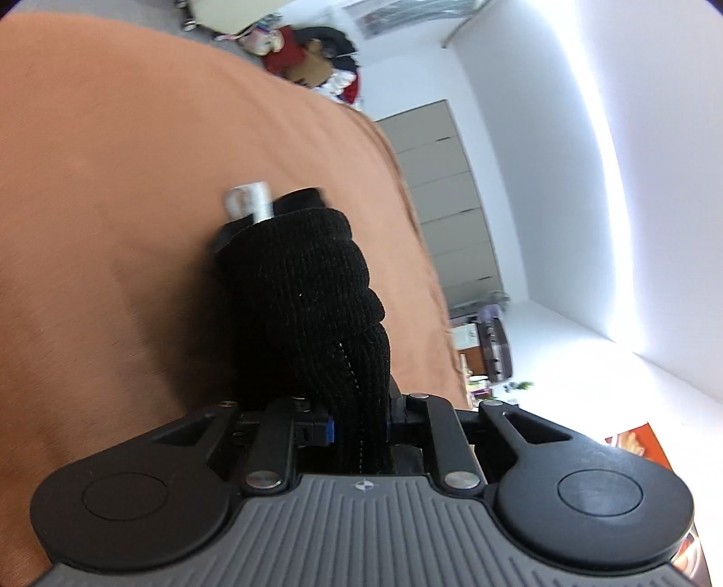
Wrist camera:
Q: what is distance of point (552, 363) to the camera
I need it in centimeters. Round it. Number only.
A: 326
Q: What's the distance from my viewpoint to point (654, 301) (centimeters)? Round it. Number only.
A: 233
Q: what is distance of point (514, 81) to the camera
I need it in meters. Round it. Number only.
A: 2.81
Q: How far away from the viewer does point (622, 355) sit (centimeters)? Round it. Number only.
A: 281
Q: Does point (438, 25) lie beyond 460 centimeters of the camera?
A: Nope
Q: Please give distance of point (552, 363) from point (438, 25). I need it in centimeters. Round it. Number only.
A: 380
